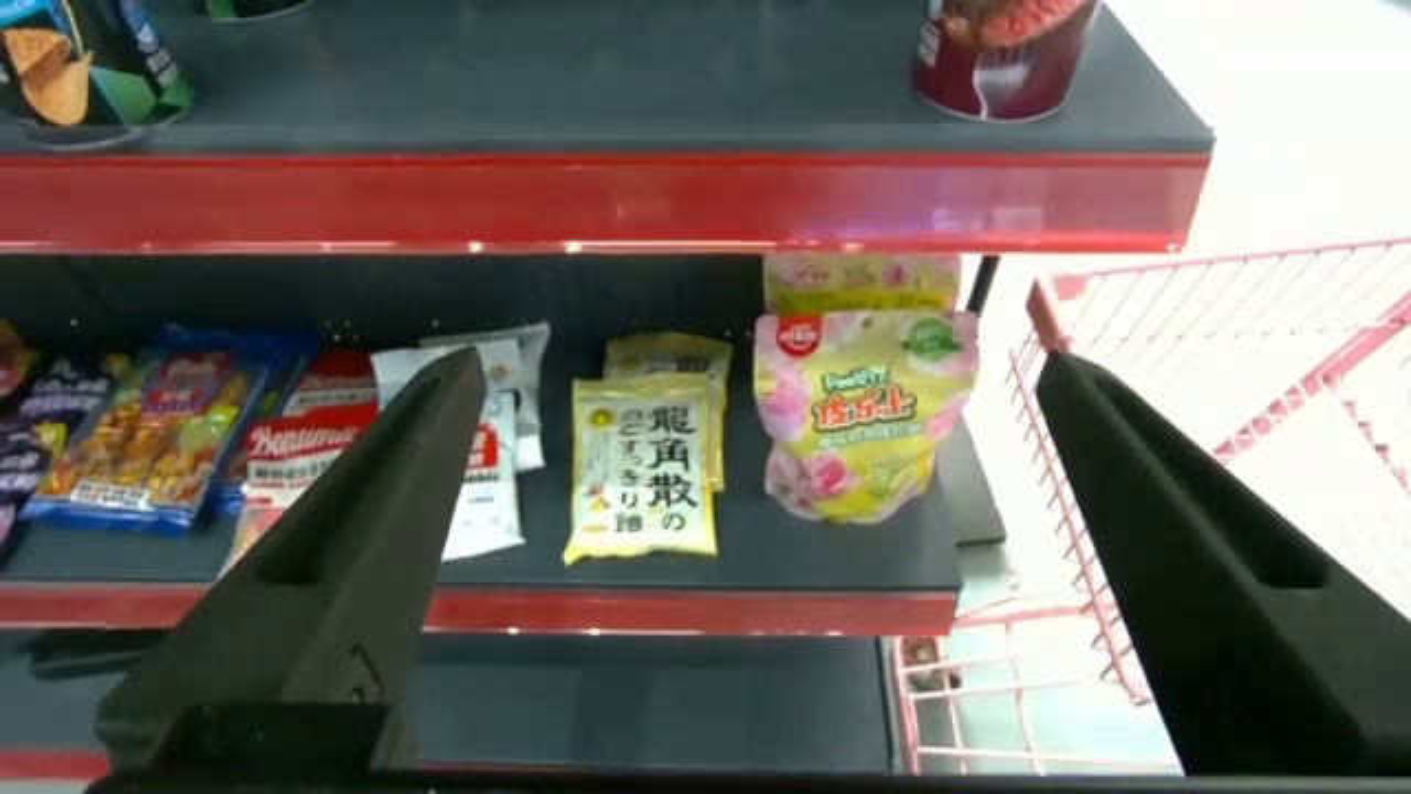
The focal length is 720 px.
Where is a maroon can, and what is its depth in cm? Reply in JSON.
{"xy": [1004, 56], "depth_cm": 28.5}
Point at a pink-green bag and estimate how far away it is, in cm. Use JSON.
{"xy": [865, 409], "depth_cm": 58.9}
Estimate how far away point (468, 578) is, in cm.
63.3
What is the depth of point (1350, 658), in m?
0.066
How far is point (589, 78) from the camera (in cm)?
33.1
